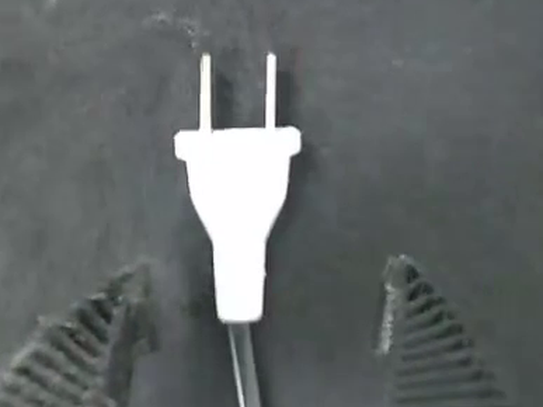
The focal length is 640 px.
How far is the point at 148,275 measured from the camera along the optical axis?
0.134 m

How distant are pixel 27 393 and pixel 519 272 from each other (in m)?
0.104

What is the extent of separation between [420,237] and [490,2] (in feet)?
0.169

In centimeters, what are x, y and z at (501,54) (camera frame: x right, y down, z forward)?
(4.8, -3.1, 13.9)

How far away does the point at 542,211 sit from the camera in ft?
0.469

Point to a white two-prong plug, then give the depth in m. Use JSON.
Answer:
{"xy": [239, 185], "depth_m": 0.128}

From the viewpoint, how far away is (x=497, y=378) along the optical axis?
100 mm

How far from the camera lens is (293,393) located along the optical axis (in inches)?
5.57

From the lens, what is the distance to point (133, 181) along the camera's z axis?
0.438ft

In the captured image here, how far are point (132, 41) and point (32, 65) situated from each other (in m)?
0.021

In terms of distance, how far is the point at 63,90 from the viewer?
0.427ft

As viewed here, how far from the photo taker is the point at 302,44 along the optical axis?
0.135 metres

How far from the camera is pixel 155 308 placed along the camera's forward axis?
0.447ft

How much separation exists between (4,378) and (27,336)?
0.149ft

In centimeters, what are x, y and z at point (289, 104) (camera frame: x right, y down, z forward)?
(0.4, -2.1, 13.5)
